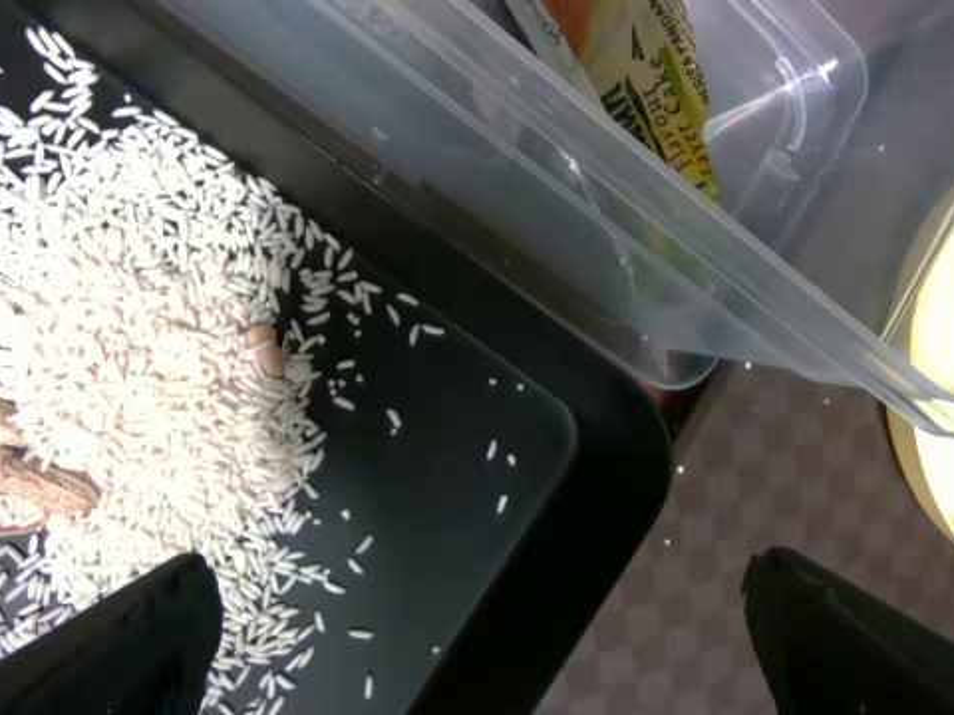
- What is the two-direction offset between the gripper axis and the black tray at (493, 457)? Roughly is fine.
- right by 1 centimeter; down by 4 centimeters
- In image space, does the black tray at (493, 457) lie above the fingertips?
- yes
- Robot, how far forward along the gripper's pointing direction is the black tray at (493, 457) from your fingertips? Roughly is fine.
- 10 centimeters
